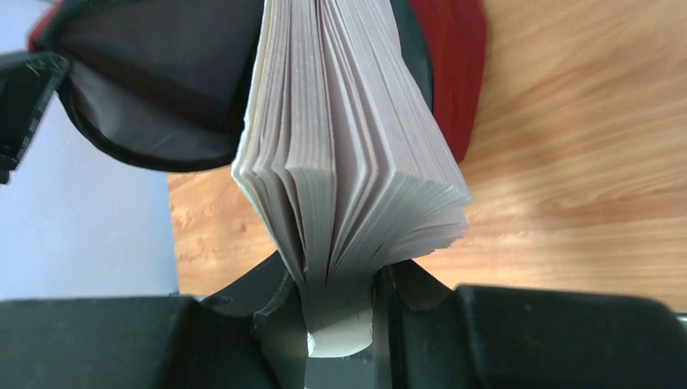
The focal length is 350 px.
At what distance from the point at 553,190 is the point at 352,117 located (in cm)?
23.1

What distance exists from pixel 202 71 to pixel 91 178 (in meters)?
0.65

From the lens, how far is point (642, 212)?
0.22 m

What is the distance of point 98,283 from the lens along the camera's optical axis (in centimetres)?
75.4

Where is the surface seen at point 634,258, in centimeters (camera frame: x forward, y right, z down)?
(22.3, 19.1, 4.3)

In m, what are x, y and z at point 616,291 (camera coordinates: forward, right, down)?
(0.230, 0.185, 0.066)

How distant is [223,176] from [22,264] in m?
0.45

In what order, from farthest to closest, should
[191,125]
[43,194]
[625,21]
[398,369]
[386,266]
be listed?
[43,194] > [191,125] > [625,21] > [386,266] > [398,369]

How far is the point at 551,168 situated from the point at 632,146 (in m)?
0.05

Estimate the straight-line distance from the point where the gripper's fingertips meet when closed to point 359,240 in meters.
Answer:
0.06

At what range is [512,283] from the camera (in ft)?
0.91

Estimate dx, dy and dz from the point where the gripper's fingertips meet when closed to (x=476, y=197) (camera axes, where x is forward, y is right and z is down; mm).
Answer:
(147, 123, -14)

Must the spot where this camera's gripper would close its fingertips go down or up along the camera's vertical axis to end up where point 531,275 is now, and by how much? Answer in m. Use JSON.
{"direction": "down", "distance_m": 0.047}

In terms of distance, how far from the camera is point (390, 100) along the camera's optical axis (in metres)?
0.09

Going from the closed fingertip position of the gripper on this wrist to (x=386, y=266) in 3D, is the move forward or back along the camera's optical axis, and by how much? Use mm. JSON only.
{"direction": "back", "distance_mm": 51}

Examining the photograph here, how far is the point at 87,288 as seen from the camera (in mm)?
740

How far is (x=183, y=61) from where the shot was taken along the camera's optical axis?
294 millimetres

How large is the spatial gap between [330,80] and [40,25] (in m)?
0.26

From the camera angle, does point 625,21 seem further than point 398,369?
Yes

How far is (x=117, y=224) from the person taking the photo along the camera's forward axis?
796 millimetres

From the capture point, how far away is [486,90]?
286 mm

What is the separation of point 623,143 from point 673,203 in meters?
0.04

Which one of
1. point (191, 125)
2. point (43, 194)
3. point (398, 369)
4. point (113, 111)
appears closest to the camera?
point (398, 369)

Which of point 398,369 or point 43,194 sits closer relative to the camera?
point 398,369

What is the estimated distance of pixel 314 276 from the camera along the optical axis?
0.10 m

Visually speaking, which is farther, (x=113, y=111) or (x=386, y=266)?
(x=113, y=111)

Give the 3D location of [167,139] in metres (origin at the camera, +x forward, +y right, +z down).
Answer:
(0.310, -0.155, -0.047)
